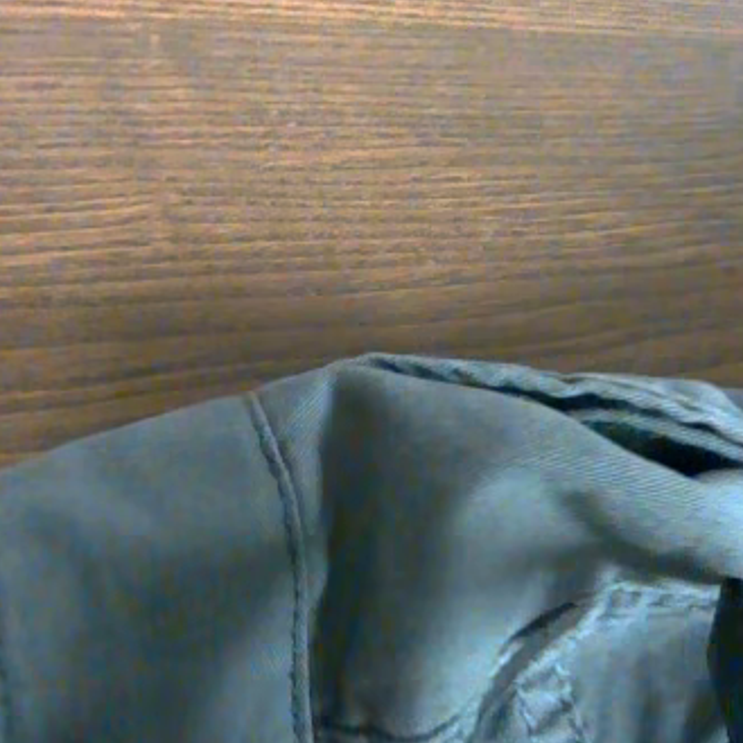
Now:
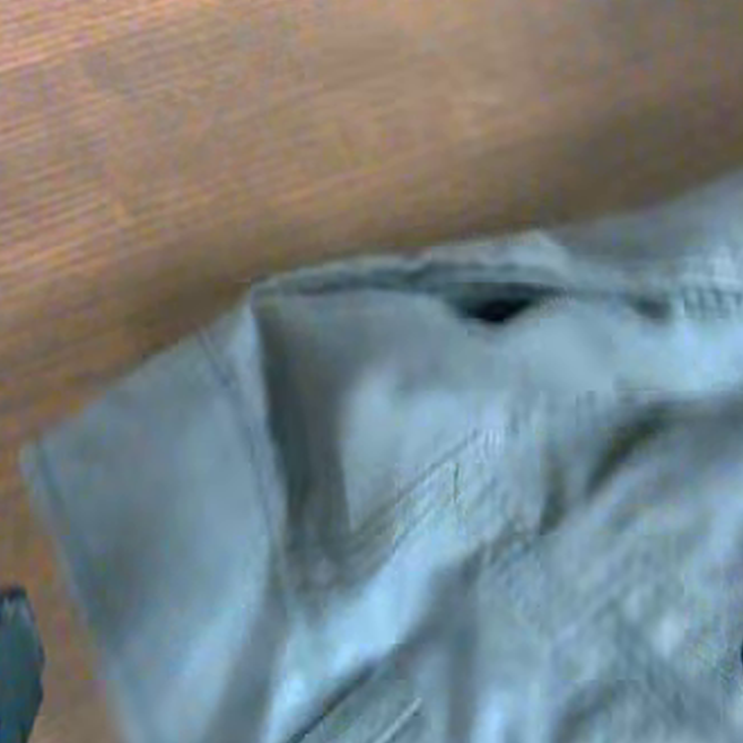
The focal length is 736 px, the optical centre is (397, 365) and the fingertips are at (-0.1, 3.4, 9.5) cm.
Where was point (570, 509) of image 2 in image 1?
out of view
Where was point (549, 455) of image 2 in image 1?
[642, 674]
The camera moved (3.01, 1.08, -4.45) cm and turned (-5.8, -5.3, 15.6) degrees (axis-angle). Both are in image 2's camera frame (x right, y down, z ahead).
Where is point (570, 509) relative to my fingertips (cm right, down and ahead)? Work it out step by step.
Match in image 1: out of view, so can't triangulate
Depth by eye ≈ 17.6 cm
Right of the camera = (x − centre x) × depth ÷ focal length = (570 − 397) × 17.6 ÷ 736 = 4.1 cm
Down from the camera = (y − centre y) × depth ÷ focal length = (509 − 365) × 17.6 ÷ 736 = 3.4 cm
From the fingertips = (right, down, depth) − fingertips = (4.1, 3.4, 17.6) − (-0.1, 3.4, 9.5) = (4.2, 0.0, 8.1) cm
Between the fingers? no
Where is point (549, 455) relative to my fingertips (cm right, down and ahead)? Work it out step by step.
Match in image 1: (642, 674)
Lens distortion: small
Corrected for the turn = (642, 674) rotated by (5.8, 5.3, -15.6) degrees = (776, 515)
Disparity in x = 776 − 549 = 227 px
Pixels from centre = 776 − 397 = 379 px
Depth = (focal length × move right − pixels from centre × move ahead) ÷ disparity = (736 × 3.01 − 379 × (-4.45)) ÷ 227 = (2215.36 − (-1686.55)) ÷ 227 = 3901.91 ÷ 227 = 17.2 cm
Right of the camera = (x − centre x) × depth ÷ focal length = (549 − 397) × 17.2 ÷ 736 = 3.6 cm
Down from the camera = (y − centre y) × depth ÷ focal length = (455 − 365) × 17.2 ÷ 736 = 2.1 cm
From the fingertips = (right, down, depth) − fingertips = (3.6, 2.1, 17.2) − (-0.1, 3.4, 9.5) = (3.7, -1.3, 7.7) cm
Between the fingers? no
